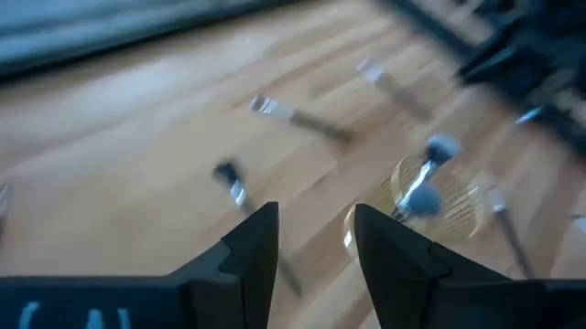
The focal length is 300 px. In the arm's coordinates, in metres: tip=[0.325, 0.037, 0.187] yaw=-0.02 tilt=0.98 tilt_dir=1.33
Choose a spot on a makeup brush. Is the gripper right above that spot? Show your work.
Makeup brush: at (265, 105)
Going straight down, the gripper lands at: (242, 304)
Gap right in the image: about 0.005 m
Gap up in the image: about 0.233 m
Image right, in the arm's axes = (cos(yaw), sin(yaw)) = (cos(-0.02), sin(-0.02)) = (1.000, -0.020)
Image up, in the arm's axes = (-sin(yaw), cos(yaw)) = (0.020, 1.000)
Move = gap right * image right + gap up * image up = 0.005 * (1.000, -0.020) + 0.233 * (0.020, 1.000) = (0.010, 0.233) m
Goal = tip + move = (0.325, 0.037) + (0.010, 0.233) = (0.335, 0.270) m
Distance to move = sqrt(0.010^2 + 0.233^2) = 0.233 m
Lined up (within 0.02 m)? 0.233 >= 0.02, so no
